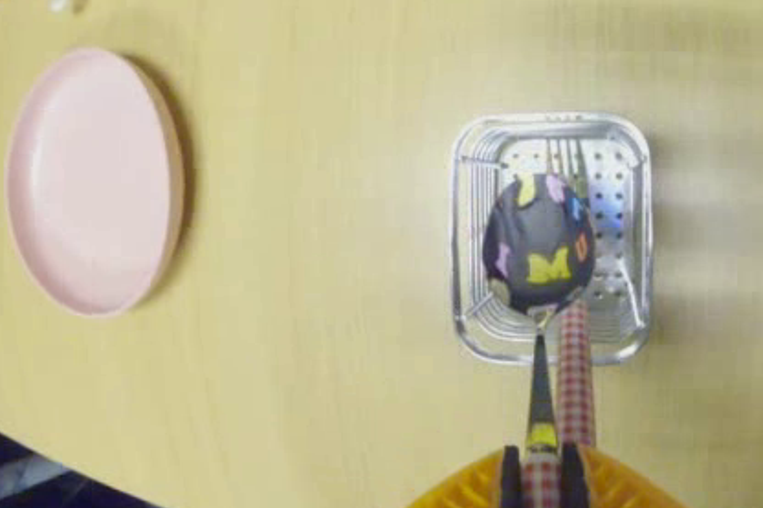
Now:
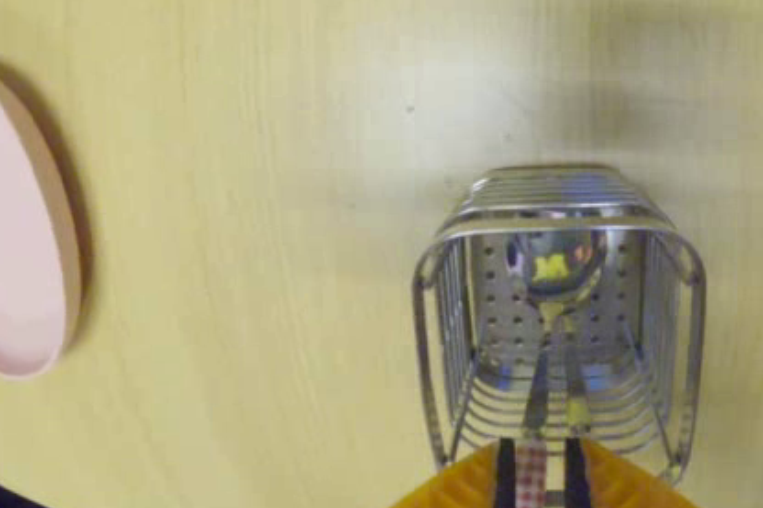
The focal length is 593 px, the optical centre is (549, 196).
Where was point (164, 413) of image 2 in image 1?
[224, 355]
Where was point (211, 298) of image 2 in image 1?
[290, 243]
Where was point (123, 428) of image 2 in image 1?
[181, 373]
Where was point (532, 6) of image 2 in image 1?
[557, 19]
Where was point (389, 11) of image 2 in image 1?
[453, 23]
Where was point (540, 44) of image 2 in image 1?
[562, 46]
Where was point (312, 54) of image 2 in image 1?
[395, 53]
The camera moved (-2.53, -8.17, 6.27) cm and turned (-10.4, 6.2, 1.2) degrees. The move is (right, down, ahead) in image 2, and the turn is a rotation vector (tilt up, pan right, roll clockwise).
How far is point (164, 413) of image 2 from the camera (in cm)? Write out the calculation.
Same point in image 1: (224, 355)
Lens distortion: too large to triangulate
Estimated depth ≈ 27.4 cm
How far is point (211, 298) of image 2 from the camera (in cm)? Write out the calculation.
Same point in image 1: (290, 243)
Lens distortion: too large to triangulate
Estimated depth ≈ 25.9 cm
